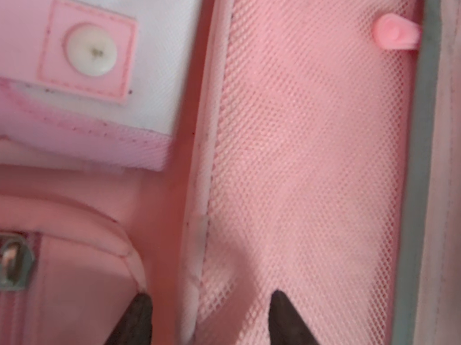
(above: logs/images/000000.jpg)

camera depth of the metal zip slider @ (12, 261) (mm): 80
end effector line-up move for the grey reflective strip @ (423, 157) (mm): 97 right / 21 up
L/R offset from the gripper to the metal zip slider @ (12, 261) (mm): 52 left
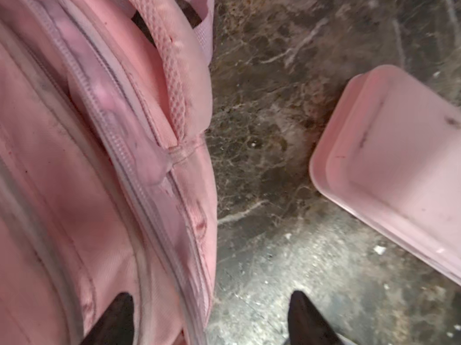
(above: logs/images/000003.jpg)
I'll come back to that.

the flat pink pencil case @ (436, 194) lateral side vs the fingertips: right
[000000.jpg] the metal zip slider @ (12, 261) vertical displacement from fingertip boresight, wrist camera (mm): 24 up
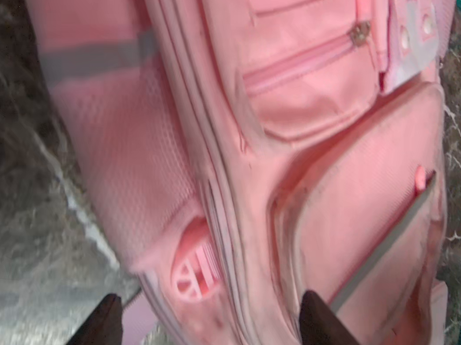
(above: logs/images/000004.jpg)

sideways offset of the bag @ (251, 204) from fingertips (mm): 19 right
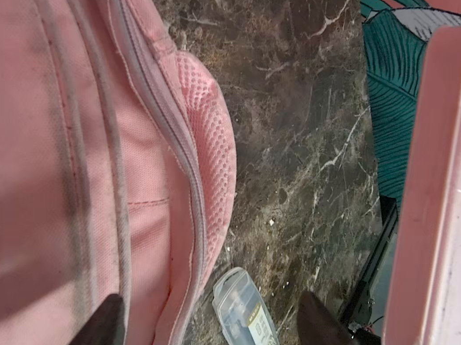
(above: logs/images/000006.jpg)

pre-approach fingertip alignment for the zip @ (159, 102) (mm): 20 left / 41 up
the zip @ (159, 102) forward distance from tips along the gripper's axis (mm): 66
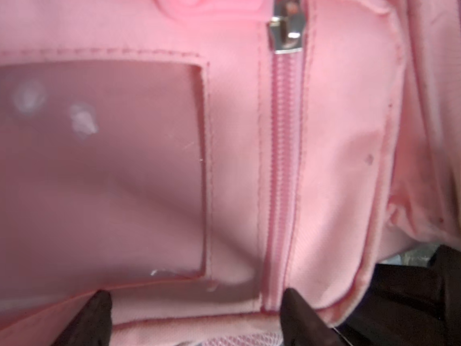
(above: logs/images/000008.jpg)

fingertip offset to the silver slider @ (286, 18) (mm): 27 right / 84 up / 21 forward
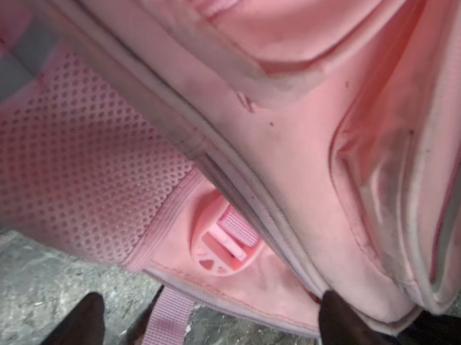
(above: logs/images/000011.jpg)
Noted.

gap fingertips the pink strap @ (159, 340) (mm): 99
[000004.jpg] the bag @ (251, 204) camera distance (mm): 126
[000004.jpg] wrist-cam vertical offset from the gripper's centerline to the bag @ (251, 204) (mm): 8 up
